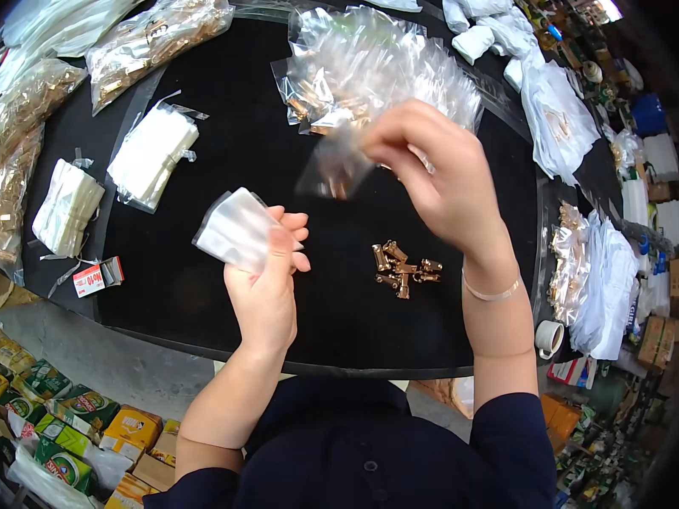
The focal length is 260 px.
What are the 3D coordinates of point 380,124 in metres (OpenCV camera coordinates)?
(0.028, -0.085, 0.154)

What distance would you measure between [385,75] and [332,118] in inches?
3.74

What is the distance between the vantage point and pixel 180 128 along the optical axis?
206 mm

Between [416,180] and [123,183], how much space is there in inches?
10.92

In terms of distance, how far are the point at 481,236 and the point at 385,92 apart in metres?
0.219

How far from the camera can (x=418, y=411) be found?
1220mm

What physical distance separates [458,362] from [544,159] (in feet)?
1.386

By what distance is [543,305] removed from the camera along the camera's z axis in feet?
1.395

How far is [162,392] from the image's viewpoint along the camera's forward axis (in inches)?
33.43

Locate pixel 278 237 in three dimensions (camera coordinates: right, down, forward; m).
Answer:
(-0.047, -0.014, 0.199)

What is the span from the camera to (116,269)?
204mm

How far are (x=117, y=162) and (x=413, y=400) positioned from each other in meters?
1.465

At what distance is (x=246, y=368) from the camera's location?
211 mm

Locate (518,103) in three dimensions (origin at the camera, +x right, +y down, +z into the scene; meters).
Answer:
(0.411, -0.343, 0.407)

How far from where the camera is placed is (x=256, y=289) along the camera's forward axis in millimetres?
202

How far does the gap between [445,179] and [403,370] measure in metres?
0.268

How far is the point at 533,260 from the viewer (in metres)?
0.406

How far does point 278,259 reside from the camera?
20.5cm
